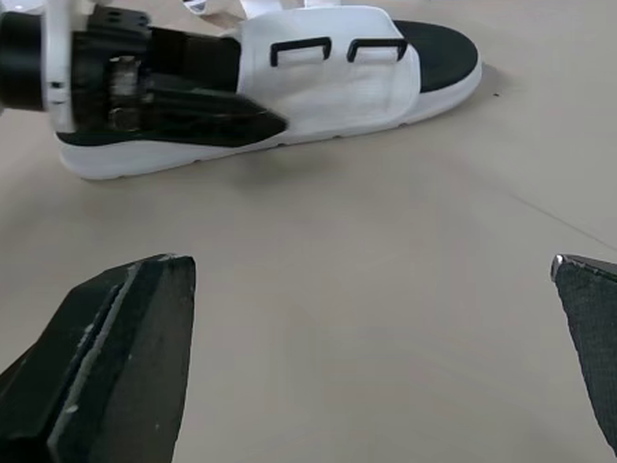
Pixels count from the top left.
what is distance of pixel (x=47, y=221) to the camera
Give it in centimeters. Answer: approximately 27.9 cm
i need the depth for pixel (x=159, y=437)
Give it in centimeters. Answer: approximately 7.7 cm
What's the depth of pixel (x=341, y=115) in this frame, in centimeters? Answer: approximately 30.2 cm
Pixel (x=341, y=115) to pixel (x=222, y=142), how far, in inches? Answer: approximately 2.8 in
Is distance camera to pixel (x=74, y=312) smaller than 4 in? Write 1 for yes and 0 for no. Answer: 1
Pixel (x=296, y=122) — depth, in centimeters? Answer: approximately 29.9 cm
